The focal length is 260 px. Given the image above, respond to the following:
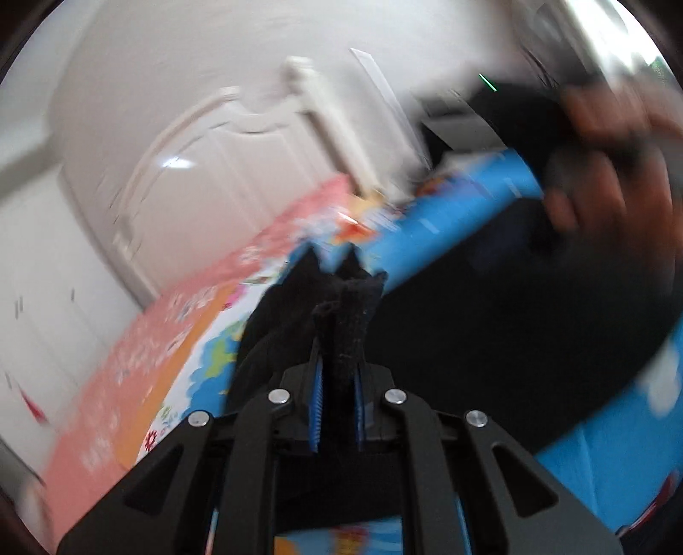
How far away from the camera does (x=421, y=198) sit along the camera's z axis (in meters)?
0.504

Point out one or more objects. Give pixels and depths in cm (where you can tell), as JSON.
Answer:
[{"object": "cream headboard", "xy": [239, 171], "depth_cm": 92.3}, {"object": "dark cloth", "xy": [512, 320], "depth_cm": 17.3}, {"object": "black pants", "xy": [350, 308]}]

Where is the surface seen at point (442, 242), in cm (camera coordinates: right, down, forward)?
(14.0, -5.3, 34.3)

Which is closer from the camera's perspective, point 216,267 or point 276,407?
point 276,407

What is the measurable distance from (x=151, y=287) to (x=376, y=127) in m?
1.582

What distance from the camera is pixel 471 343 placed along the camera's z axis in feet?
0.599

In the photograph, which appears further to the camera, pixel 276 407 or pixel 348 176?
pixel 348 176

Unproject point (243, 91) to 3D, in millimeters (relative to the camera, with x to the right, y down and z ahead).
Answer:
(-373, -725, 768)

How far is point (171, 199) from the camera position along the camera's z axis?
3.334 feet

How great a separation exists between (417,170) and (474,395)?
32.30 inches

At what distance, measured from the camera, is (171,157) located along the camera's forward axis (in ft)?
2.944

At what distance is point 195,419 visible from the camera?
0.063 m

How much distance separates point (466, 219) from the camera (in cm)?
35.6

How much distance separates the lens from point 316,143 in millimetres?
834

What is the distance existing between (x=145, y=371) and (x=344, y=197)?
80.1 centimetres

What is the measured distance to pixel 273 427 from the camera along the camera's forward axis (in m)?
0.066

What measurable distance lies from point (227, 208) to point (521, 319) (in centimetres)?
110.9
